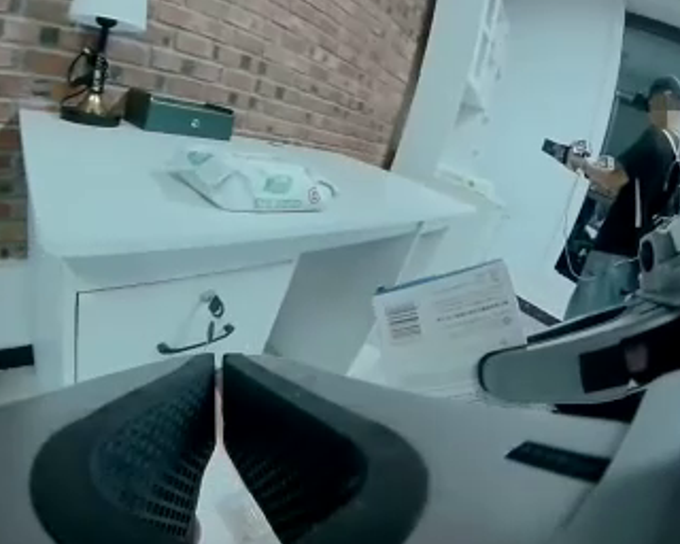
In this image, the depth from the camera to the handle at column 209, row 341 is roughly 0.417 m.
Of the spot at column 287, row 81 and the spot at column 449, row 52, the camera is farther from the spot at column 449, row 52.
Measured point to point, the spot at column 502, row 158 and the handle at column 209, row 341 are 2.948 m apart.
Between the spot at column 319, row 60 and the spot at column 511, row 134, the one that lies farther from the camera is the spot at column 511, row 134.
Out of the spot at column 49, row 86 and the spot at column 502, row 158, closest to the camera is the spot at column 49, row 86.
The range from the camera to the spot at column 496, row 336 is 0.203 m.
